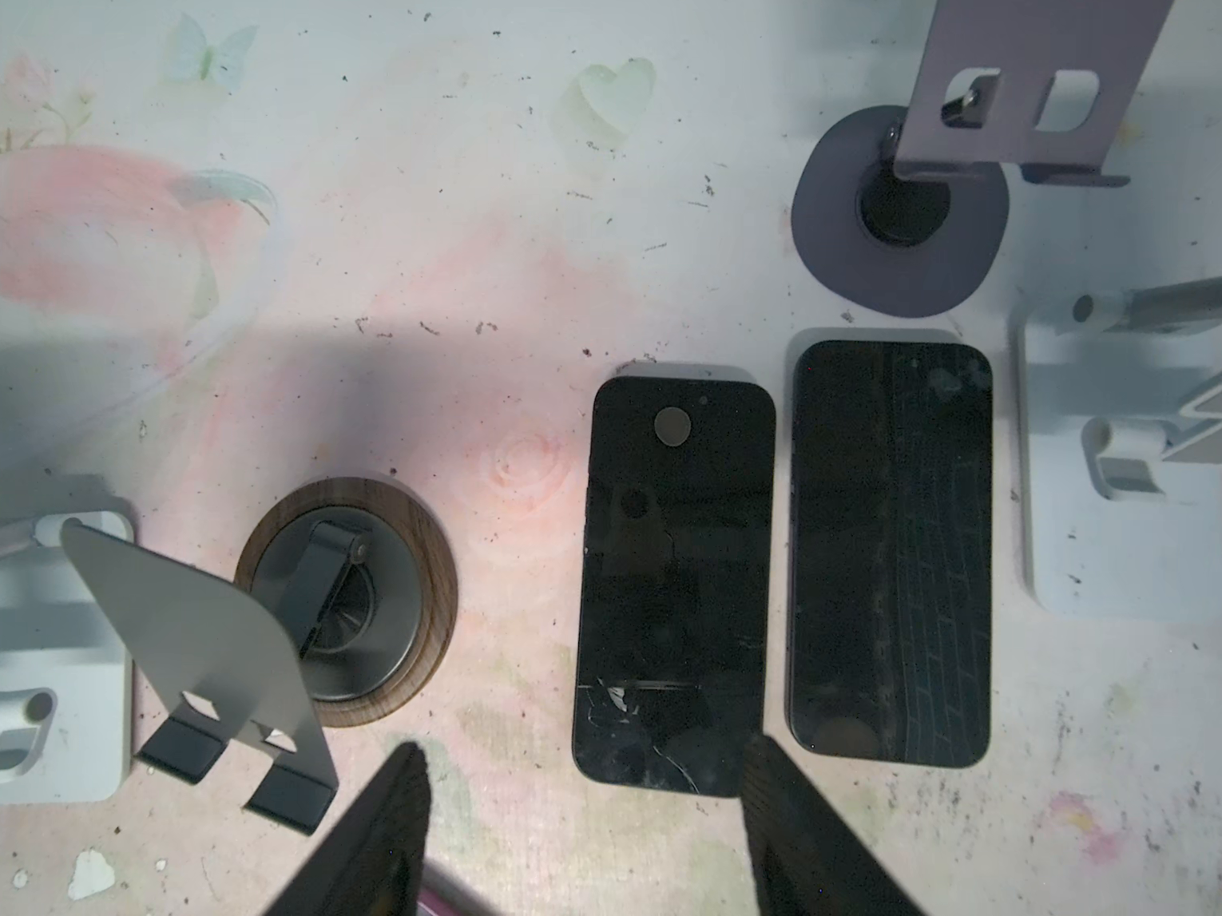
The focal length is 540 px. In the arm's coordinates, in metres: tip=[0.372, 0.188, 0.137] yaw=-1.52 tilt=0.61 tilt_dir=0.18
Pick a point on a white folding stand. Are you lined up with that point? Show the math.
White folding stand: pixel (1094, 428)
Where the gripper would land if it went straight down: (601, 637)
Error right in the picture ≈ 0.165 m
Error up in the picture ≈ 0.071 m
Picture right, in the arm's axes = (cos(yaw), sin(yaw)) = (cos(-1.52), sin(-1.52)) = (0.051, -0.999)
Picture up, in the arm's axes = (-sin(yaw), cos(yaw)) = (0.999, 0.051)
Move = error right × picture right + error up × picture up = 0.165 × (0.051, -0.999) + 0.071 × (0.999, 0.051) = (0.079, -0.161) m
Target = tip + move = (0.372, 0.188) + (0.079, -0.161) = (0.451, 0.027) m
Length of the move = √(0.079² + (-0.161)²) = 0.179 m
Lined up (within 0.02 m)? 0.179 ≥ 0.02, so no
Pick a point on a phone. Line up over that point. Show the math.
Phone: pixel (679, 471)
Where the gripper would land if it went straight down: (601, 637)
Error right in the picture ≈ 0.031 m
Error up in the picture ≈ 0.061 m
Picture right, in the arm's axes = (cos(yaw), sin(yaw)) = (cos(-1.52), sin(-1.52)) = (0.051, -0.999)
Picture up, in the arm's axes = (-sin(yaw), cos(yaw)) = (0.999, 0.051)
Move = error right × picture right + error up × picture up = 0.031 × (0.051, -0.999) + 0.061 × (0.999, 0.051) = (0.063, -0.028) m
Target = tip + move = (0.372, 0.188) + (0.063, -0.028) = (0.435, 0.160) m
Length of the move = √(0.063² + (-0.028)²) = 0.069 m
Lined up already (within 0.02 m)? 0.069 ≥ 0.02, so no
